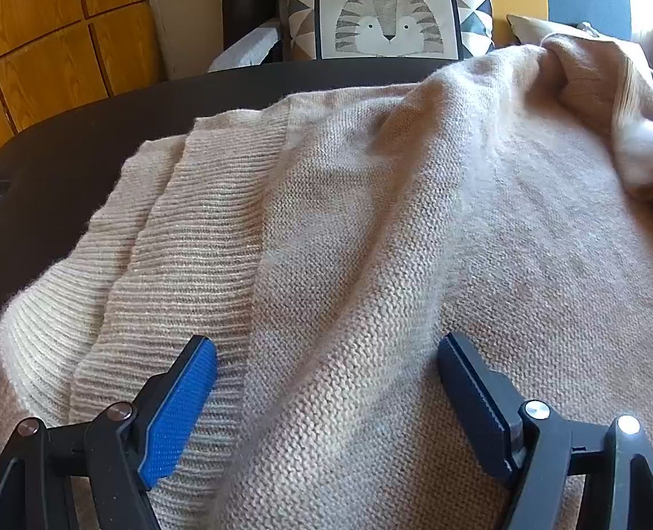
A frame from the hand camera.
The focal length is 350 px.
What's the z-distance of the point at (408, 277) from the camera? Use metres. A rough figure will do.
0.11 metres.

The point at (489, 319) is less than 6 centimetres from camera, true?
No.

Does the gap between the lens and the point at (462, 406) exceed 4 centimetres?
Yes.

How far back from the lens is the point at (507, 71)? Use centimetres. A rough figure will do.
20 centimetres.

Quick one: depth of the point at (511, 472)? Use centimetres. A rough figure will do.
6 centimetres.

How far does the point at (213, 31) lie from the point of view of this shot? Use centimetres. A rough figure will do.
95 centimetres.

